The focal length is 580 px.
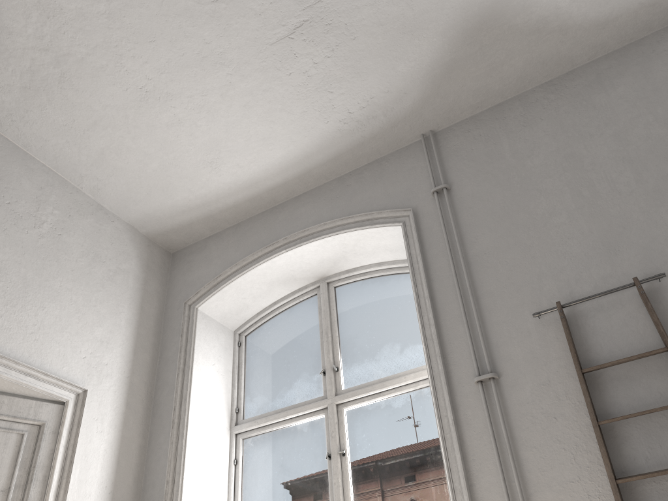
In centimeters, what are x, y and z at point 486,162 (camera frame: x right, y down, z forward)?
(101, -61, 382)

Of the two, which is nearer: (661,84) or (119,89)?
(661,84)

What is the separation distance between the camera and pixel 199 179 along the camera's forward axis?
14.5 ft

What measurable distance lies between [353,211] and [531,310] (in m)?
1.55

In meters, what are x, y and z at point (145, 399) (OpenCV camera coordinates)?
(-1.39, 1.06, 4.25)

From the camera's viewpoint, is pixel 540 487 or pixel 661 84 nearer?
pixel 540 487

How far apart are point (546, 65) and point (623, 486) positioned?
2602mm

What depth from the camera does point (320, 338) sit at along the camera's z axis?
14.5ft

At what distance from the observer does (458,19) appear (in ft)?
11.5

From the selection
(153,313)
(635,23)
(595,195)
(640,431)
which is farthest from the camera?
(153,313)

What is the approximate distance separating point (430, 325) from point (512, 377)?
579 millimetres

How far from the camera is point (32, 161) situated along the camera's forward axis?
4.12 metres

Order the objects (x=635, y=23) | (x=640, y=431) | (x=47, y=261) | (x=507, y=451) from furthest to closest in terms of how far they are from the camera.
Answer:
(x=47, y=261) → (x=635, y=23) → (x=507, y=451) → (x=640, y=431)

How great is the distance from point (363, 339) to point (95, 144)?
236cm

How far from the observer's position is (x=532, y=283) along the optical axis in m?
3.23

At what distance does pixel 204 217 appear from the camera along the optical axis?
479 centimetres

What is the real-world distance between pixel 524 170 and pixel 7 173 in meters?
3.40

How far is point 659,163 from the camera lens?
126 inches

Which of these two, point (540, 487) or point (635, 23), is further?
point (635, 23)

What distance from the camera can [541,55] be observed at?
3.75m

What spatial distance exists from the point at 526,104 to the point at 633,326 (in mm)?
1740

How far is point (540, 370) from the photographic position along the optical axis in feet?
9.73

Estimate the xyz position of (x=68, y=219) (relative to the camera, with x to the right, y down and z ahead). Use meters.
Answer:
(-1.93, -0.26, 4.22)
